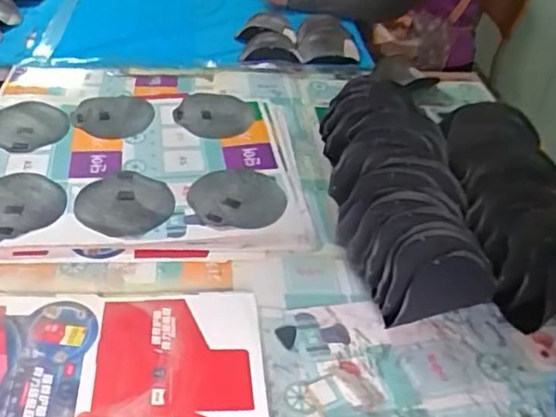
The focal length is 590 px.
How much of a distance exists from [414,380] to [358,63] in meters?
0.824

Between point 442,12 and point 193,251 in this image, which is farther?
point 442,12

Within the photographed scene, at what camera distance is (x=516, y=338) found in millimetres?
830

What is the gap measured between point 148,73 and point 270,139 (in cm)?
36.5

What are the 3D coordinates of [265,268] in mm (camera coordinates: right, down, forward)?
(-19, 85, 849)

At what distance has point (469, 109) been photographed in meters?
1.088

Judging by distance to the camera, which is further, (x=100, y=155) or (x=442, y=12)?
(x=442, y=12)

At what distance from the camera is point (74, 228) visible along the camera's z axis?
0.850 meters

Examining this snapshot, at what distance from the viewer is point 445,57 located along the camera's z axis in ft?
6.118

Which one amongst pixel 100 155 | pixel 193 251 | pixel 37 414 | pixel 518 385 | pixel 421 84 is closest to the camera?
pixel 37 414

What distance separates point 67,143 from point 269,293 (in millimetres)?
473

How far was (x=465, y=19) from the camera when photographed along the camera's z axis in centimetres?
181.9

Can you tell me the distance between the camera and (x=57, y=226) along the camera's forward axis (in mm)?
850

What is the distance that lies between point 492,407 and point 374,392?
0.134m

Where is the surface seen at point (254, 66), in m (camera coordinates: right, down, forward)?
(-0.053, -0.321, 1.323)

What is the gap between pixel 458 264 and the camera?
780mm

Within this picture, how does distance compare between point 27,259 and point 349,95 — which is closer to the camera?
point 27,259

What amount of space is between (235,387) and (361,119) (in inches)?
19.99

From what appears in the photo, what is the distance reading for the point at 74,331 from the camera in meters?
0.711

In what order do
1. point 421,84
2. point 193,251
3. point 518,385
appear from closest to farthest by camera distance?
point 518,385, point 193,251, point 421,84

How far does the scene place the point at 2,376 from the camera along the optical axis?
0.656 m

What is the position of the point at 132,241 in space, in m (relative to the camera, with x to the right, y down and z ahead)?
(-0.212, 0.048, 0.843)

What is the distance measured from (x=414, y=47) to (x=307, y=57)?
1.536 feet
